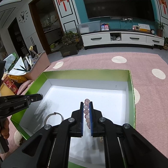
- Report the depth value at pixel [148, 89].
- 0.185 m
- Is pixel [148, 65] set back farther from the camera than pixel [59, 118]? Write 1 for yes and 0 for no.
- 1
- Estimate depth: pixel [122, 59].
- 0.325 m
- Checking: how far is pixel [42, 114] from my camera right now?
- 0.215 m
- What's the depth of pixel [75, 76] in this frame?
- 0.225 m
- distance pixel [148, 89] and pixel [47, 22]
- 4.476 m
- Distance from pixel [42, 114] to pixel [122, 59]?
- 0.389 m
